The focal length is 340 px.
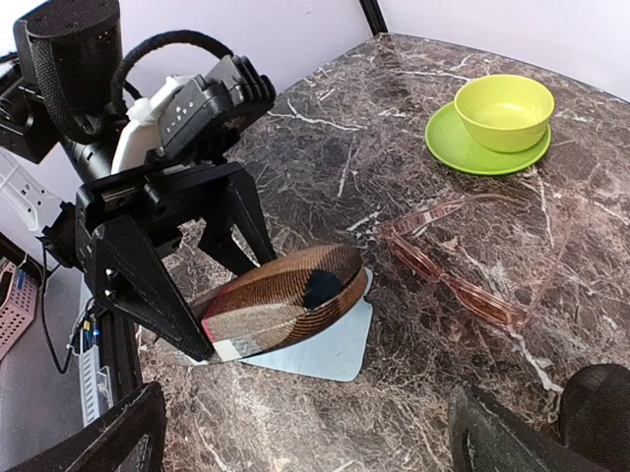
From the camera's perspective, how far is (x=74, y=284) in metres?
0.563

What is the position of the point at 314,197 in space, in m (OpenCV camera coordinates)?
(0.011, -0.049, 0.413)

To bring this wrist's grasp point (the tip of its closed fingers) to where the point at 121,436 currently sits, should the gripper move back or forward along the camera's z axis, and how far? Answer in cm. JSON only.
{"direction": "back", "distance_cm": 2.5}

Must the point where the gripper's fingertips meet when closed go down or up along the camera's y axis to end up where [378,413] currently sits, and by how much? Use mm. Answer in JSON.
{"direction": "down", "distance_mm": 84}

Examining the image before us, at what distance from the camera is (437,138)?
14.44 inches

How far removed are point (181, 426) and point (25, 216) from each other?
36.1 centimetres

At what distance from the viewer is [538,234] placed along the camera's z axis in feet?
0.842

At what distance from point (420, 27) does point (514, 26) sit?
24.1 centimetres

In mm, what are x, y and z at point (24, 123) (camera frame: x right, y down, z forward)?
(-199, -80, 172)

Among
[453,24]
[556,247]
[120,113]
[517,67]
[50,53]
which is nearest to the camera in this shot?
[50,53]

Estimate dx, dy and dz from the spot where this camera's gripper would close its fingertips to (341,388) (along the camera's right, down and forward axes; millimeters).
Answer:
(29, 73, 163)

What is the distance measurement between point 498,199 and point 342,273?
25.1 centimetres

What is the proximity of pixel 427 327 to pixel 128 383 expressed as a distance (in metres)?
0.349

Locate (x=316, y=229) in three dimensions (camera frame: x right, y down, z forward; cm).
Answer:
(1.2, -0.8, 37.9)

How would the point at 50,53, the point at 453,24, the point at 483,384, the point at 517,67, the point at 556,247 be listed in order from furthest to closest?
the point at 453,24
the point at 517,67
the point at 556,247
the point at 483,384
the point at 50,53

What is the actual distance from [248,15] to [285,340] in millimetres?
689

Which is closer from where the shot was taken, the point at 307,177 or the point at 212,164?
the point at 212,164

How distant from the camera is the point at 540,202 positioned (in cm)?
27.4

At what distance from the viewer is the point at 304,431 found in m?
0.245

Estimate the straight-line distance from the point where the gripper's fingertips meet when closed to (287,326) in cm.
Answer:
3.5

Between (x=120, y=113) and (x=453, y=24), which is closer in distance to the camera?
(x=120, y=113)

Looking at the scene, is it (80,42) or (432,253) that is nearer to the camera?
(80,42)

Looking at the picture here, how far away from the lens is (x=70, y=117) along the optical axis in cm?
15.6

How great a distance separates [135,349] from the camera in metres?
0.382

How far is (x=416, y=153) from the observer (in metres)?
0.386

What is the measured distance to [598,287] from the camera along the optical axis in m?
0.203

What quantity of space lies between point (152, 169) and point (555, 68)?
570 millimetres
